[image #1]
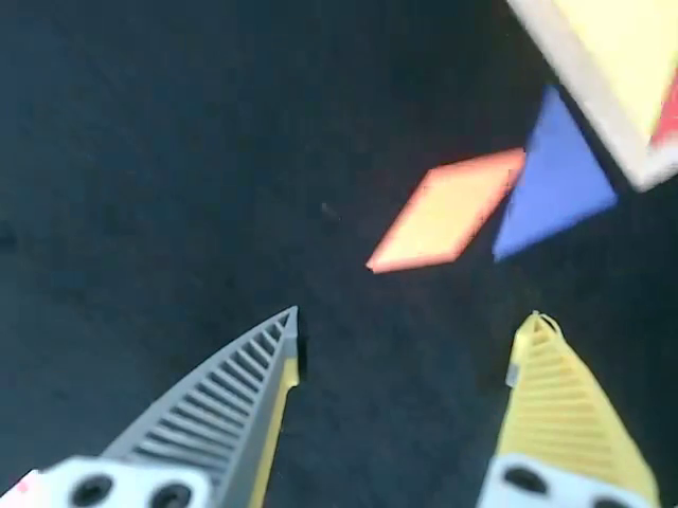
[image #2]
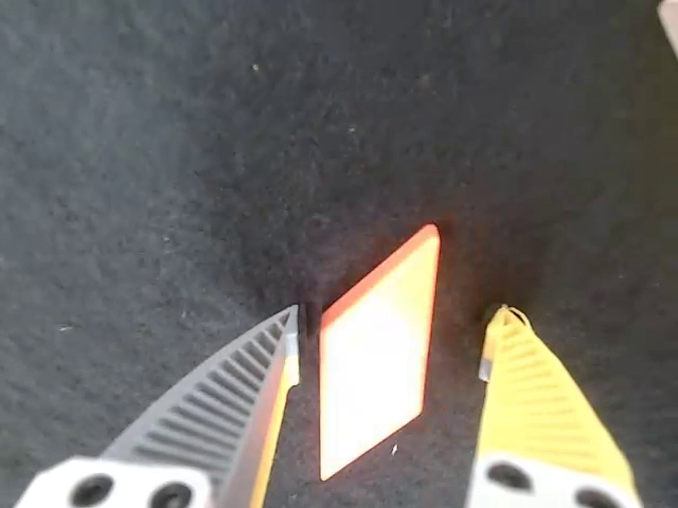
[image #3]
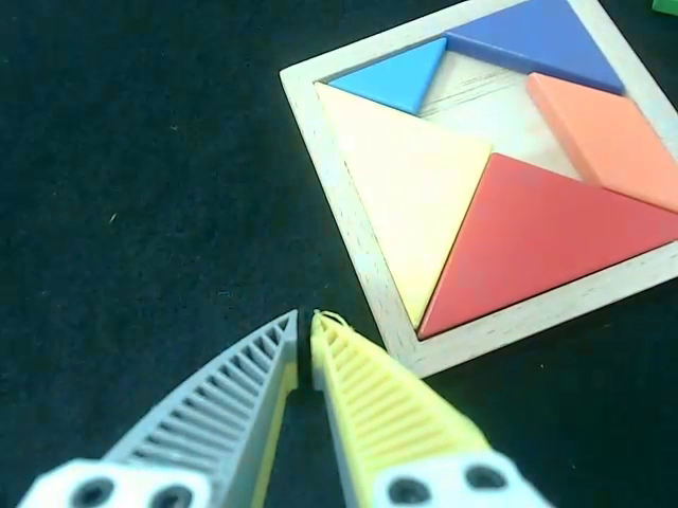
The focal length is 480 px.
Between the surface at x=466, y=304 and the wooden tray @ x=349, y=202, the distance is 52 mm.
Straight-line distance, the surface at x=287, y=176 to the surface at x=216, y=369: 86 mm.
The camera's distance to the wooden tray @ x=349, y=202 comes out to 170 mm.
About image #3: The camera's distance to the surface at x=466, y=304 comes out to 156 mm.
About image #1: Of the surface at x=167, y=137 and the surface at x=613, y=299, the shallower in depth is the surface at x=613, y=299.
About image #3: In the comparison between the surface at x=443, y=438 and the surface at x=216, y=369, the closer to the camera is the surface at x=443, y=438.
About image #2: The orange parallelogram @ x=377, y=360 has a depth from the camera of 120 mm.
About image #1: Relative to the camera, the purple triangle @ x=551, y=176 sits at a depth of 186 mm.
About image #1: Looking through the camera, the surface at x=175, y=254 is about 233 mm away.
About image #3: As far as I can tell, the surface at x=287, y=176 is 175 mm from the camera.
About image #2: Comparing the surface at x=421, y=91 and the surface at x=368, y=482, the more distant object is the surface at x=368, y=482.
